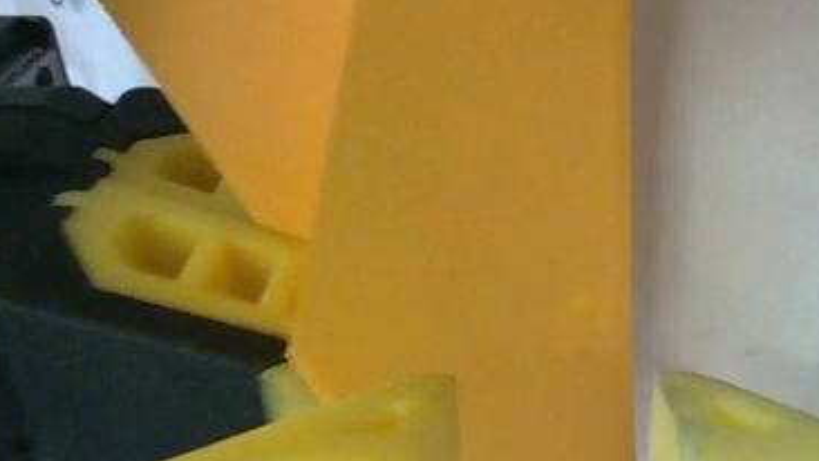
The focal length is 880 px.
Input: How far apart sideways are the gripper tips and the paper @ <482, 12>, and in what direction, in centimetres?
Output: 1.0 cm to the left.
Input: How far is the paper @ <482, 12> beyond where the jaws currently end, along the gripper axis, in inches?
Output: About 1.7 in.
